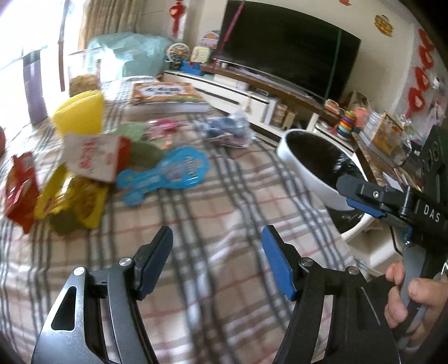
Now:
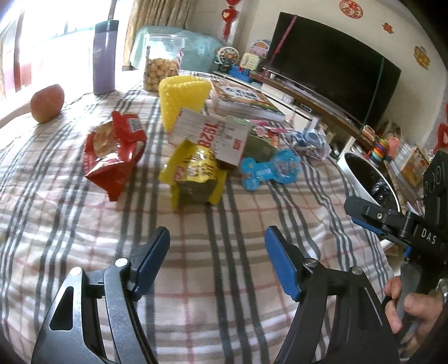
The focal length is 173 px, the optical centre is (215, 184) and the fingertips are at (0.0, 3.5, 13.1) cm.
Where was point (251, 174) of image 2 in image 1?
[131, 188]
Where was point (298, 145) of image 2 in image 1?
[208, 136]
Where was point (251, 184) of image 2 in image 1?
[131, 200]
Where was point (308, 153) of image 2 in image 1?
[223, 143]
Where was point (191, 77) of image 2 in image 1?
[87, 93]
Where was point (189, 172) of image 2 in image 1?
[54, 203]
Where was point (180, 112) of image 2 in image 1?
[65, 137]
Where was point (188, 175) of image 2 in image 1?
[53, 206]
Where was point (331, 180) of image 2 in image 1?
[259, 170]
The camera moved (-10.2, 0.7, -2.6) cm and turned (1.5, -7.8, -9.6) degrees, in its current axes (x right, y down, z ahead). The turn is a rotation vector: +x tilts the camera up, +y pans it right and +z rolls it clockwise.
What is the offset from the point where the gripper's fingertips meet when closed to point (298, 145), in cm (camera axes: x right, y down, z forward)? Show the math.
Match in image 1: (208, 136)
Lens distortion: too large to triangulate
Depth by eye: about 25.2 cm
Right of the camera: about 13.5 cm
Down from the camera: about -6.3 cm
Offset = (right, down, depth) - fingertips = (13.5, -6.3, 25.2) - (0.0, 3.5, 13.1) = (13.5, -9.8, 12.1) cm
If I closed now, would that point be between the fingertips? no
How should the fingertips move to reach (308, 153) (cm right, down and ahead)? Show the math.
Match in image 1: (223, 143)
Lens distortion: too large to triangulate
Depth by eye: about 25.2 cm
Right of the camera: about 15.3 cm
Down from the camera: about -5.0 cm
Offset = (right, down, depth) - fingertips = (15.3, -5.0, 25.2) - (0.0, 3.5, 13.1) = (15.3, -8.5, 12.1) cm
If I closed now, would that point be between the fingertips? no
